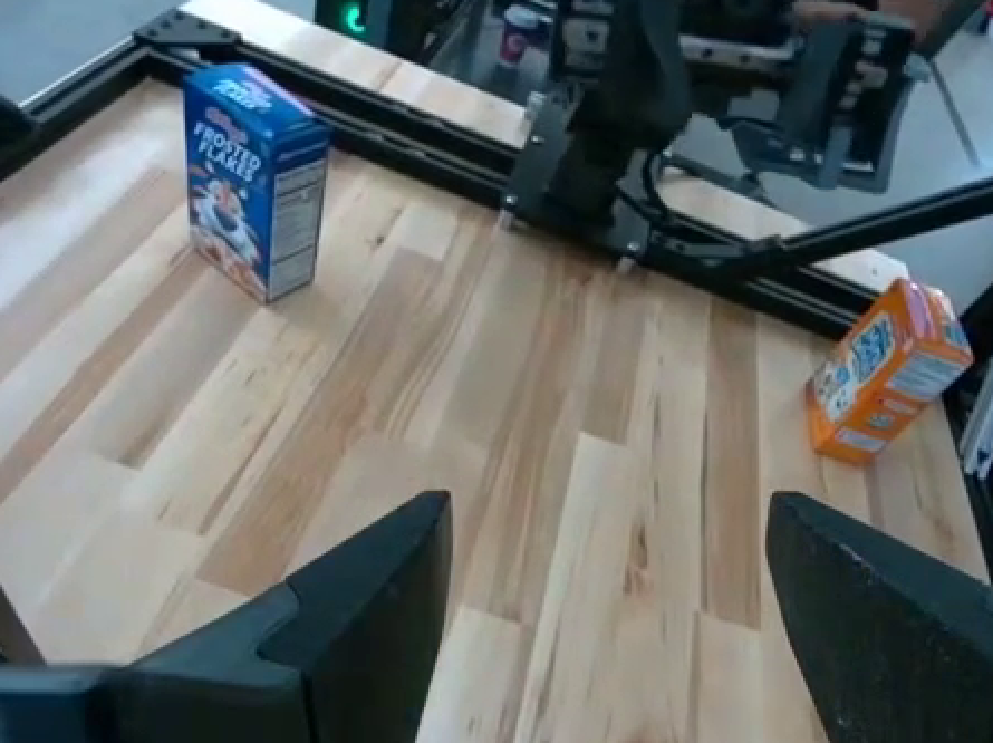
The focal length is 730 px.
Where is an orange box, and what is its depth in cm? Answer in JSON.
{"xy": [898, 360], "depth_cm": 47.4}
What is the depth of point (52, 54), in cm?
196.3
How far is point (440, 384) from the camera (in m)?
0.473
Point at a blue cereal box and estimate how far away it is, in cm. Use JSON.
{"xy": [259, 139], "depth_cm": 38.8}
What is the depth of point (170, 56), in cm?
57.9
